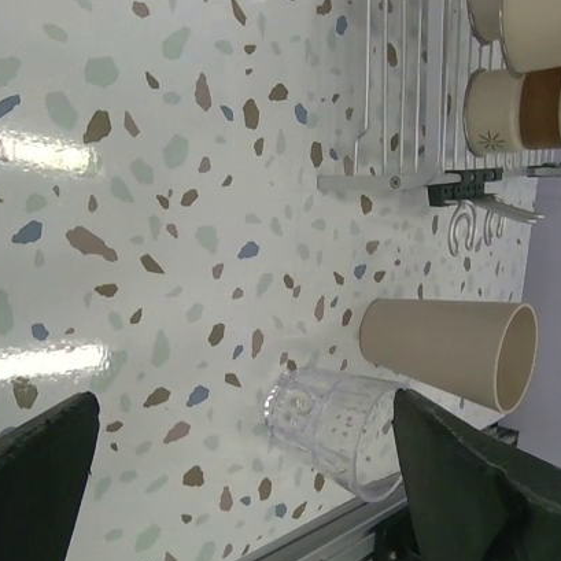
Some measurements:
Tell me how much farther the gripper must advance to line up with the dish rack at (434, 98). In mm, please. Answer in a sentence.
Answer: Depth-wise, along the approach, the dish rack at (434, 98) lies in front of the fingers by 238mm.
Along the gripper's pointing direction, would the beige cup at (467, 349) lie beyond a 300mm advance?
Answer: no
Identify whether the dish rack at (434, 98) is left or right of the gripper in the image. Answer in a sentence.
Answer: In this image, the dish rack at (434, 98) sits on the gripper's right.
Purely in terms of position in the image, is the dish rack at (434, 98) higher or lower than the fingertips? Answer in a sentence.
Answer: In the image, the dish rack at (434, 98) appears higher than the fingertips.
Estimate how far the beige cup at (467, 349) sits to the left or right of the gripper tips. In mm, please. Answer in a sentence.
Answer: The lateral shift required before the jaws line up with the beige cup at (467, 349) is 153mm to the right.
